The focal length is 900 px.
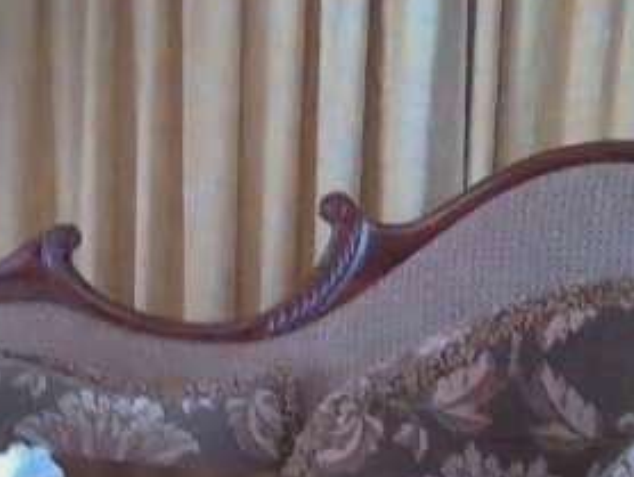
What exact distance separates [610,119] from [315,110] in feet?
2.292

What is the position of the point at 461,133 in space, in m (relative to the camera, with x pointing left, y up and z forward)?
(-0.346, 0.248, 2.232)

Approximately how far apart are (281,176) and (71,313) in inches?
28.19

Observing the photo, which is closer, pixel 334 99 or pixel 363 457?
pixel 363 457

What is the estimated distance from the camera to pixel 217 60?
7.522 ft

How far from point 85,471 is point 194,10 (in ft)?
6.372

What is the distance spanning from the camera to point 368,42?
7.315 feet

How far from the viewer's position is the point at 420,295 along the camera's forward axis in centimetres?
167.4

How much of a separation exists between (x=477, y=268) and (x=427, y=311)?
0.119m

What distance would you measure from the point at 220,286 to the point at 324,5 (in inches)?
29.03

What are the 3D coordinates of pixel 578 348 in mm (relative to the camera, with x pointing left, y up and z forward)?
(-400, -170, 1392)

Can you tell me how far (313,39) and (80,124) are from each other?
0.643 m

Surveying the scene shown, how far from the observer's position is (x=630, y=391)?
1362 mm

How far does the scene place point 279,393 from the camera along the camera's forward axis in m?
1.586

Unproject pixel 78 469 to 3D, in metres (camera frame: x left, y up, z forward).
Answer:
(0.138, -0.133, 0.498)

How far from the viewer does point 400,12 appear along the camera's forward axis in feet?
7.215

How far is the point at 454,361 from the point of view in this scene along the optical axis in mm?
1447

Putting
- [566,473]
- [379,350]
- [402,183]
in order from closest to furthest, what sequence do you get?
[566,473] < [379,350] < [402,183]

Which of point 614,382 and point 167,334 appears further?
point 167,334

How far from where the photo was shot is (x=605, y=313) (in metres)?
1.399

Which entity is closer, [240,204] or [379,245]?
[379,245]

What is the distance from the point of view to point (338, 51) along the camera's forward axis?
222.7 centimetres

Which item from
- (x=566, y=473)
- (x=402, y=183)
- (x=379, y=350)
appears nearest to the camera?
(x=566, y=473)
